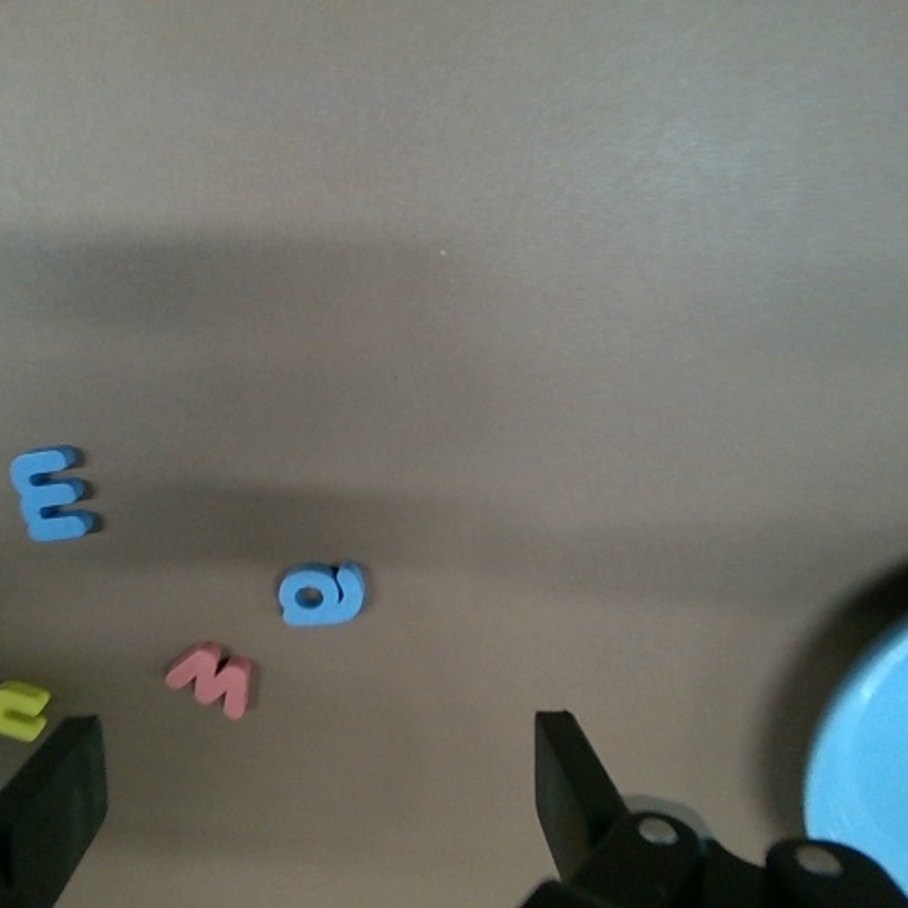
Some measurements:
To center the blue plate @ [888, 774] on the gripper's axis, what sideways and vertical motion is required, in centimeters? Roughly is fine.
22 right, then 8 down
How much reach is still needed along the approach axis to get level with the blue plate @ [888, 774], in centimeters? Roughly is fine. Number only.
12
